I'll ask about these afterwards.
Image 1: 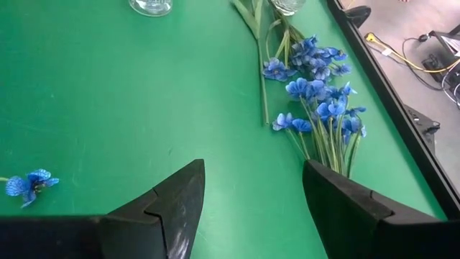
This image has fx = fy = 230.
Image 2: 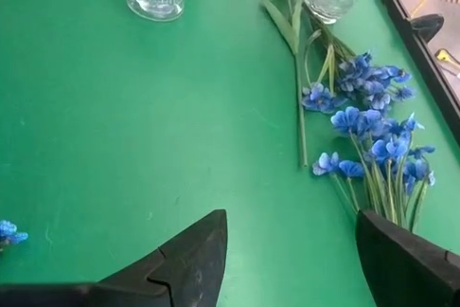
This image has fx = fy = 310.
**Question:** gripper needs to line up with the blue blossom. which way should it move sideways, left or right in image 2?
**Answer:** right

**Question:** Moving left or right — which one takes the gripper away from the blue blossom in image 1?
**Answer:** right

